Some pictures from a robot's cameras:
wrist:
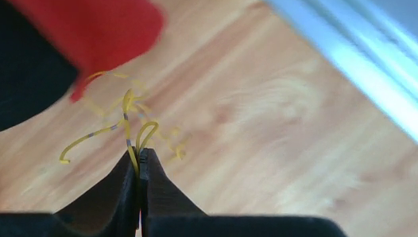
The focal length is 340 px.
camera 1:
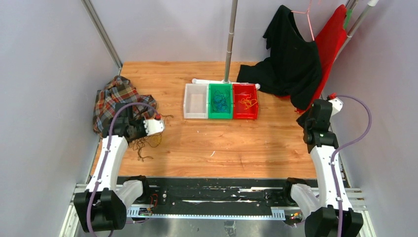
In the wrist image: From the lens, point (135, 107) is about thirty-two centimetres away.
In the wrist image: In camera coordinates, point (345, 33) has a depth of thirty-three centimetres.
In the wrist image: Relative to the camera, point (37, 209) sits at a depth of thirty-two centimetres.
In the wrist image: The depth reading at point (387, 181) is thirty centimetres.
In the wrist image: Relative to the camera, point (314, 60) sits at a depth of thirty-one centimetres.
